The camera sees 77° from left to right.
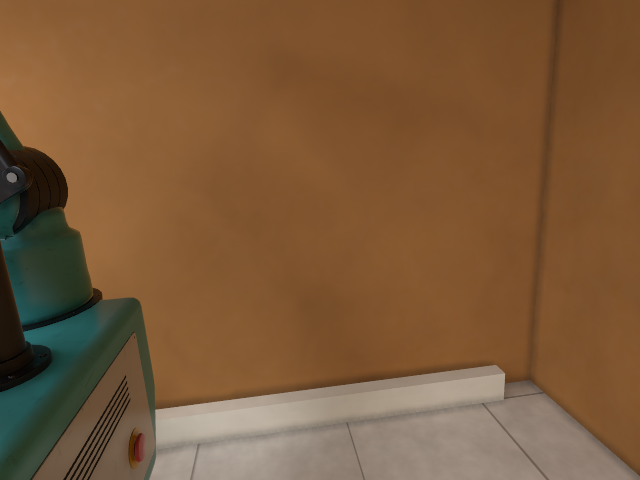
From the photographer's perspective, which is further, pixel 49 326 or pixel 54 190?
pixel 54 190

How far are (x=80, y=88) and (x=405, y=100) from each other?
114.5 cm

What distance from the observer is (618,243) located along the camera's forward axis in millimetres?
1348

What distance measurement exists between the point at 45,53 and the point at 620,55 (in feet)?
6.10

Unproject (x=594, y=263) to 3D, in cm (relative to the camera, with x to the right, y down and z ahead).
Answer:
(99.0, 8.5, 145.5)

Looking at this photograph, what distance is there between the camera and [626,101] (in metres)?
1.27

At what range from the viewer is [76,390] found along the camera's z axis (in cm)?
38.3

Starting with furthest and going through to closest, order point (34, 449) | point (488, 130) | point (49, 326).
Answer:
point (488, 130) > point (49, 326) > point (34, 449)

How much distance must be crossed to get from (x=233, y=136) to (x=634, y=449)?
174.9 cm

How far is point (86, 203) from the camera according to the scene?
57.12 inches

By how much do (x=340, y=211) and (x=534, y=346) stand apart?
43.60 inches

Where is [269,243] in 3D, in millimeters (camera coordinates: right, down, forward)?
(-197, 14, 1576)

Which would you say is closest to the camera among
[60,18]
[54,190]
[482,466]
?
[54,190]

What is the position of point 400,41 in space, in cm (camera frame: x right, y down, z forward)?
(29.4, -72.6, 147.4)

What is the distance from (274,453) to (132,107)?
4.479 ft

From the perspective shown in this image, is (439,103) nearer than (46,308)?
No

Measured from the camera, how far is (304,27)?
1419 millimetres

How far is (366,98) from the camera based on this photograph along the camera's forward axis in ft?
4.93

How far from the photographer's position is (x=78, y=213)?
1.46 meters

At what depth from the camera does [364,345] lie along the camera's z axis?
5.689ft

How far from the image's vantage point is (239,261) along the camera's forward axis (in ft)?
5.17

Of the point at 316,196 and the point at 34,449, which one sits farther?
the point at 316,196

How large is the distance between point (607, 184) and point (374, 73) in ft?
2.93
